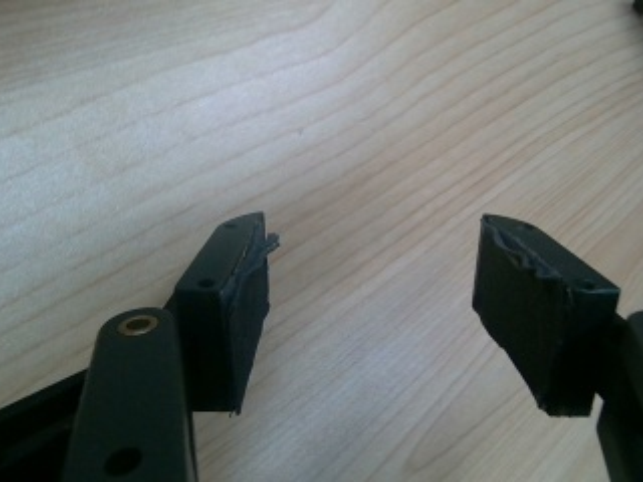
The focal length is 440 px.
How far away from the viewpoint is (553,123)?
6.72 inches

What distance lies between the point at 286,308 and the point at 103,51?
0.252 feet

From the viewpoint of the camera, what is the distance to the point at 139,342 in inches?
2.56

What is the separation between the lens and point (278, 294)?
0.116 m

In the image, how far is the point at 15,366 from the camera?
0.091 meters

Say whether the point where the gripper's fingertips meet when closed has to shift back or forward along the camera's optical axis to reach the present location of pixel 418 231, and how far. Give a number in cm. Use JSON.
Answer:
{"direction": "forward", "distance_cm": 2.6}

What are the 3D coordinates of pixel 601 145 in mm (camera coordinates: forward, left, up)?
(183, -120, 41)

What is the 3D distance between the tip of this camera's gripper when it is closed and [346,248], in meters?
0.015

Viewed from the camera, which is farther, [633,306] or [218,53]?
[633,306]

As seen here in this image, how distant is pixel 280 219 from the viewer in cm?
11.8

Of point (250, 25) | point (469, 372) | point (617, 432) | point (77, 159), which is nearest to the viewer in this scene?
point (617, 432)

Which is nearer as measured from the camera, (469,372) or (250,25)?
(250,25)

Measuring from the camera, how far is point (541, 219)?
16.2 centimetres

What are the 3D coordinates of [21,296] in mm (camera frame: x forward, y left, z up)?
(92, 63, -12)

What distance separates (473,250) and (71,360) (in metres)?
0.119

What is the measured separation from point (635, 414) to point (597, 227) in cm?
13.5

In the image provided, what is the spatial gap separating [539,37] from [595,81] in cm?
3.6

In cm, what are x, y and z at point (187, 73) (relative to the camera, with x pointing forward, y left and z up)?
(11.1, 3.4, 4.3)

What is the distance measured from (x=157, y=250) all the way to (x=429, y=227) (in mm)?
81

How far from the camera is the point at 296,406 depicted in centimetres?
11.5

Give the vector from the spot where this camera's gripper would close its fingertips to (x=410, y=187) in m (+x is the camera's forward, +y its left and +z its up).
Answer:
(0.026, -0.016, 0.019)

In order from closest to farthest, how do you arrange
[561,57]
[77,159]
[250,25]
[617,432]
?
[617,432]
[77,159]
[250,25]
[561,57]

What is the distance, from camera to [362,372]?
0.407 feet

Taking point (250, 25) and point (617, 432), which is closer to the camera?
point (617, 432)

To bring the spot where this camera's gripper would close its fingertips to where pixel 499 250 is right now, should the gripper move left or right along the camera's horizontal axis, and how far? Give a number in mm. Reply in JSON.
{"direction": "right", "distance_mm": 25}

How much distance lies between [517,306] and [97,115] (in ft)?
0.330

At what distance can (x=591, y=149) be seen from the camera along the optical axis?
179 millimetres
